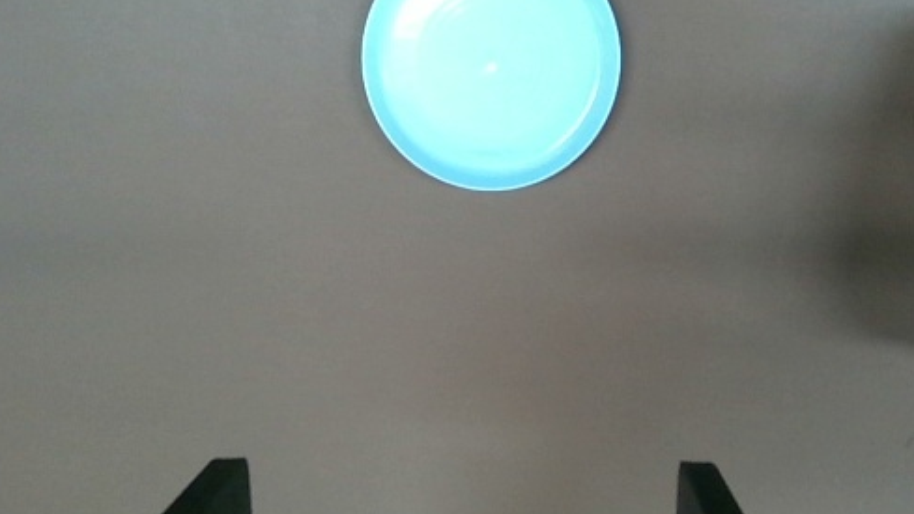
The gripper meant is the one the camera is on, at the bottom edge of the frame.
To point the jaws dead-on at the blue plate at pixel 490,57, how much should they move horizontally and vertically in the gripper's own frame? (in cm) 0.3 left, 15.4 up
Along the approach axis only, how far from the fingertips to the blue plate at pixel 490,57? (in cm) 37.5
